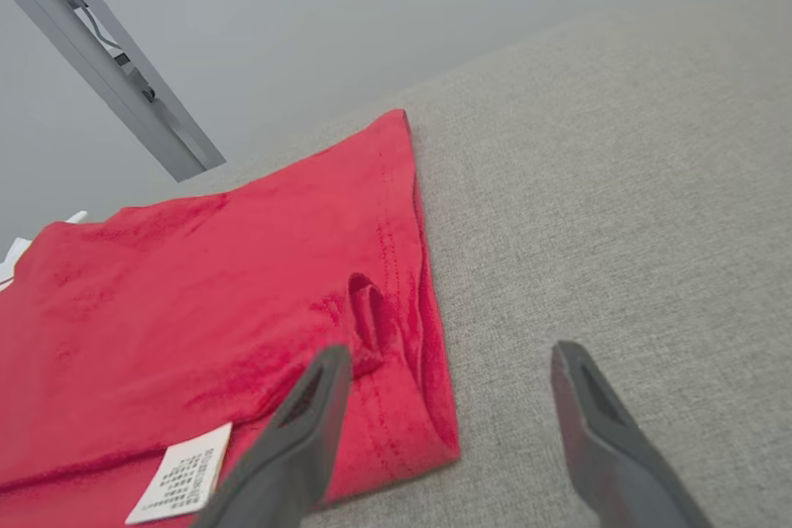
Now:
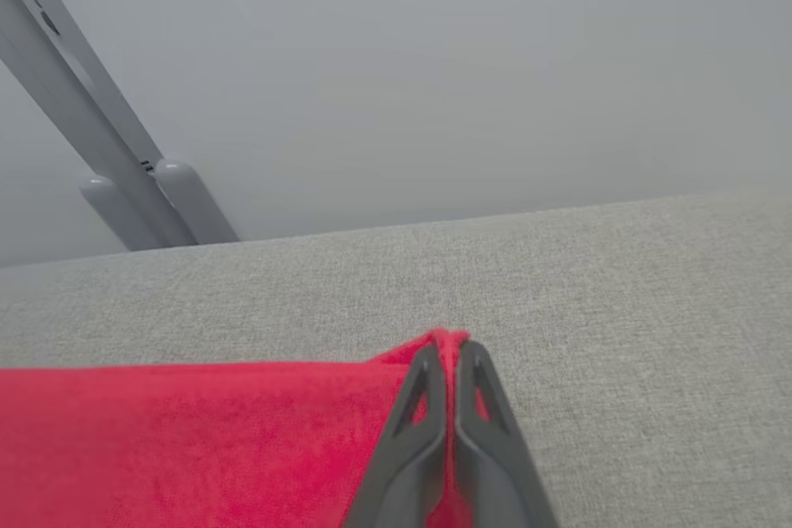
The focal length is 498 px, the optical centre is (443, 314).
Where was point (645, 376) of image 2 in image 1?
[511, 82]
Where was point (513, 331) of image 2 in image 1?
[438, 95]
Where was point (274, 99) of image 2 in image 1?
[293, 100]
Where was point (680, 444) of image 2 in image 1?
[528, 95]
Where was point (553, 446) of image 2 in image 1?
[459, 120]
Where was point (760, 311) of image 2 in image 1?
[580, 39]
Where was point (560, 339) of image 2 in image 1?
[464, 88]
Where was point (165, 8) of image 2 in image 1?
[209, 51]
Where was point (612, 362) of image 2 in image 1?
[493, 84]
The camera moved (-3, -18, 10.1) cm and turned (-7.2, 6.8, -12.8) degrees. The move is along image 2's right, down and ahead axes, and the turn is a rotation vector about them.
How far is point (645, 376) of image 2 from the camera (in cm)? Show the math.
Same point in image 1: (511, 82)
Lens distortion: small
With the camera's turn undone = (511, 82) rotated by (7.2, -6.8, 12.8) degrees = (514, 22)
Parallax in y = 22 - 376 = -354 px
Pixels from centre = 22 - 314 = -292 px
Depth = (focal length · move down - pixels from centre · move ahead) / parallax = (498 · (-18) - (-292) · 10.1) / (-354) = (-8964 - (-2949.2)) / (-354) = -6014.8 / (-354) = 17.0 cm
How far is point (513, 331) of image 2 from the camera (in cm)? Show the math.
Same point in image 1: (438, 95)
Lens distortion: small
With the camera's turn undone = (438, 95) rotated by (7.2, -6.8, 12.8) degrees = (436, 13)
Parallax in y = 13 - 331 = -318 px
Pixels from centre = 13 - 314 = -301 px
Depth = (focal length · move down - pixels from centre · move ahead) / parallax = (498 · (-18) - (-301) · 10.1) / (-318) = (-8964 - (-3040.1)) / (-318) = -5923.9 / (-318) = 18.6 cm
